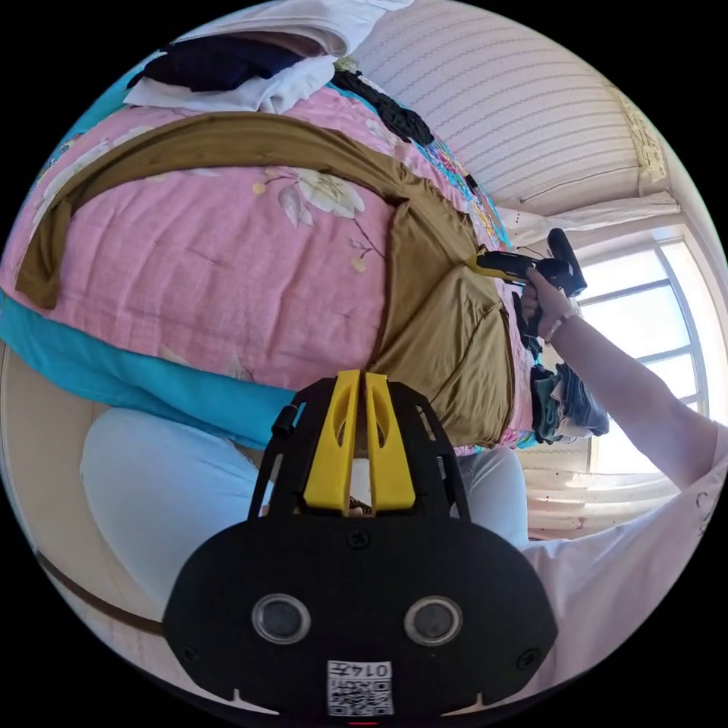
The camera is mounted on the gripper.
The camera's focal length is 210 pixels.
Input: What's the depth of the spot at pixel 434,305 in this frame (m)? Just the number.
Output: 0.277
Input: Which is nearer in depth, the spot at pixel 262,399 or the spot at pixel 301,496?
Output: spot at pixel 301,496
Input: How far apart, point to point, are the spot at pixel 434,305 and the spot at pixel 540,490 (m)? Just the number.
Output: 1.787
